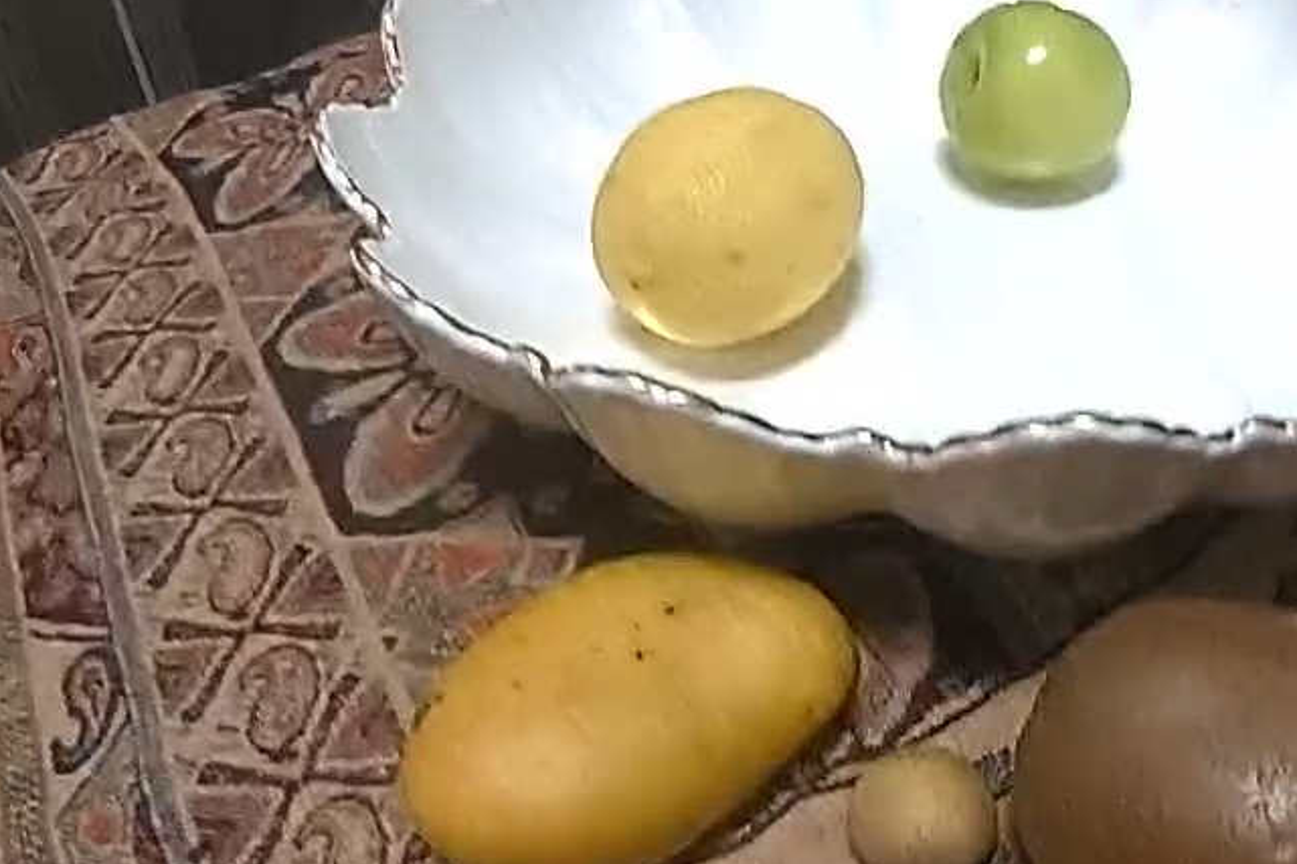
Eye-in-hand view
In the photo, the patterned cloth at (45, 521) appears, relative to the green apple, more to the left.
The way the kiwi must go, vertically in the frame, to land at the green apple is up.
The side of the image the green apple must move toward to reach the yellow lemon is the left.
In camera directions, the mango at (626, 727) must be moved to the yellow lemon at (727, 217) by 1.0cm right, 9.5cm up and 5.7cm forward.
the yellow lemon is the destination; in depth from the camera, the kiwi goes farther
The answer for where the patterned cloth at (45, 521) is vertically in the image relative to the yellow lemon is down.
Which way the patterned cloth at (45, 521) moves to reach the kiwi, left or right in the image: right.
